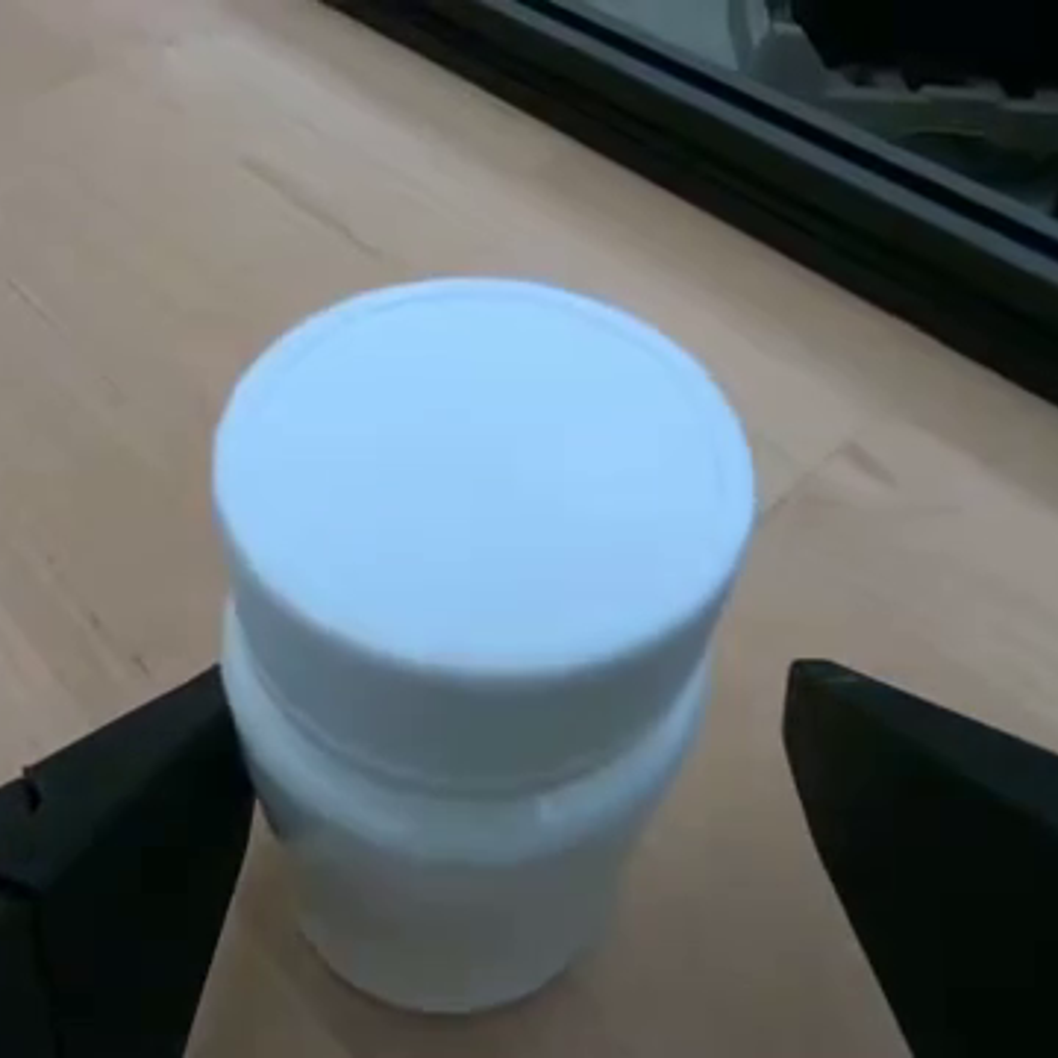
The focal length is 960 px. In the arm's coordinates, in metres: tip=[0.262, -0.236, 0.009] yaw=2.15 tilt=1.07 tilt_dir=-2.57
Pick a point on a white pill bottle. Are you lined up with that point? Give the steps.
White pill bottle: pixel (486, 480)
Going straight down, the gripper lands at: (520, 698)
Error right in the image: about -0.008 m
Error up in the image: about -0.014 m (measured in the arm's xy plane; from this camera angle, the point appears above the landing spot)
Image right, in the arm's axes = (cos(yaw), sin(yaw)) = (cos(2.15), sin(2.15)) = (-0.547, 0.837)
Image up, in the arm's axes = (-sin(yaw), cos(yaw)) = (-0.837, -0.547)
Move = error right * image right + error up * image up = -0.008 * (-0.547, 0.837) + (-0.014) * (-0.837, -0.547) = (0.016, 0.001) m
Goal = tip + move = (0.262, -0.236) + (0.016, 0.001) = (0.278, -0.235) m
Length of the move = sqrt(0.016^2 + 0.001^2) = 0.016 m
Lined up (within 0.02 m)? 0.016 < 0.02, so yes
